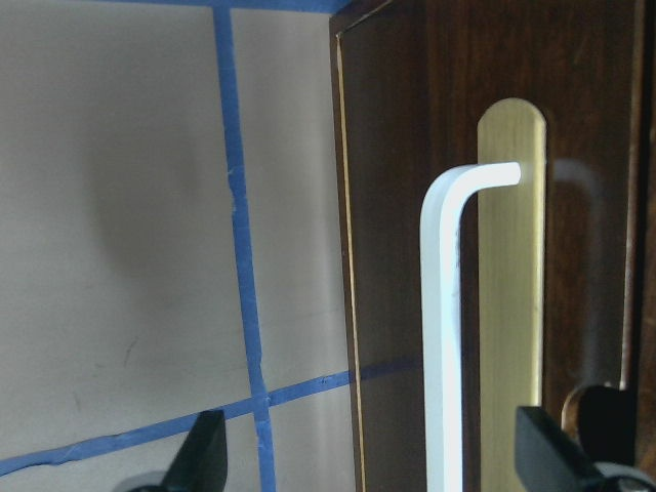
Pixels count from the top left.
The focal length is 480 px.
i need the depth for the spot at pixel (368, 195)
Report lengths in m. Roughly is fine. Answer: I'd estimate 0.27 metres.
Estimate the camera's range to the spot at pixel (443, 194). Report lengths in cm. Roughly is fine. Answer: The camera is 15 centimetres from the spot at pixel (443, 194).
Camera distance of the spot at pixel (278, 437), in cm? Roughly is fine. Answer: Its depth is about 31 centimetres.
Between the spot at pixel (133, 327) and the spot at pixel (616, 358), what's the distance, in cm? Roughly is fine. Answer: I get 23 centimetres.
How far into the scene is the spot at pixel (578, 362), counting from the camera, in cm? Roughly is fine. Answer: It's 15 centimetres away.
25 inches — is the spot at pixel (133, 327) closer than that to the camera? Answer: Yes.
